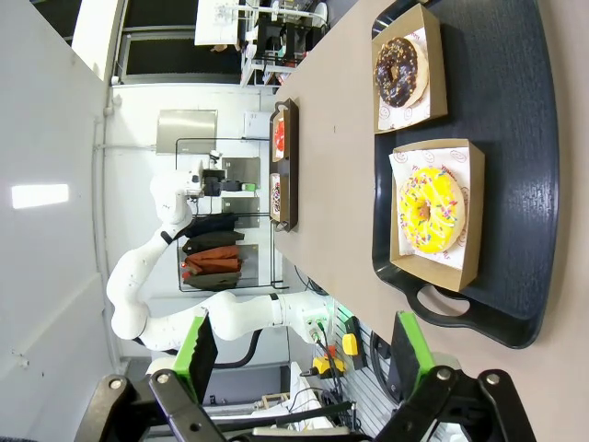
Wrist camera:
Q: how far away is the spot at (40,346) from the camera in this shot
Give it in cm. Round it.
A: 205 cm
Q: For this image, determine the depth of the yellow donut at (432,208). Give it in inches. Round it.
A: 13 in
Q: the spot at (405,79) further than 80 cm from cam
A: nope
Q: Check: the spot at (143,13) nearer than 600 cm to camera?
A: yep
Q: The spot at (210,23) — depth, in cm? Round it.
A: 298 cm
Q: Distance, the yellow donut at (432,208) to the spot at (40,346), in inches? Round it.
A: 118 in
